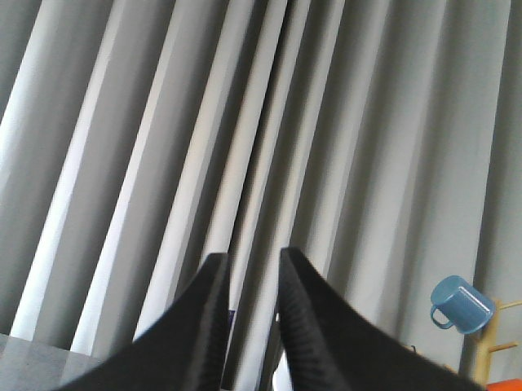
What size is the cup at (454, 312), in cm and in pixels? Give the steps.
Real span ≈ 9.5 cm
Opposite edges: (443, 328), (474, 287)
Span in pixels = √((474 − 443)² + (328 − 287)²) = 51 px
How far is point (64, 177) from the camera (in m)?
0.795
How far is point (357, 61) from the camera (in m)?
0.848
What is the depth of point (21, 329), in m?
0.749
